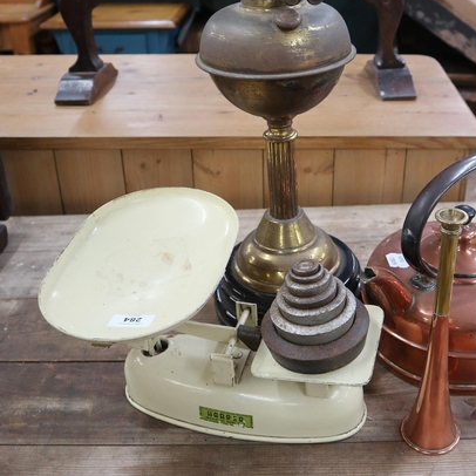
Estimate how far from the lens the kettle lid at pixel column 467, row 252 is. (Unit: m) About 1.095 m.
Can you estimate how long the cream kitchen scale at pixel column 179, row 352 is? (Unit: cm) About 35.0 cm.
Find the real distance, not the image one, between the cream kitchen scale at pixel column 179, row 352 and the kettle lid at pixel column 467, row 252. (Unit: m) About 0.332 m.
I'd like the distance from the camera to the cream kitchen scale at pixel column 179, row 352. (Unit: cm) About 107.1 cm.
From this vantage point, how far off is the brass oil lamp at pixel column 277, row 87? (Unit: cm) About 101.9 cm.
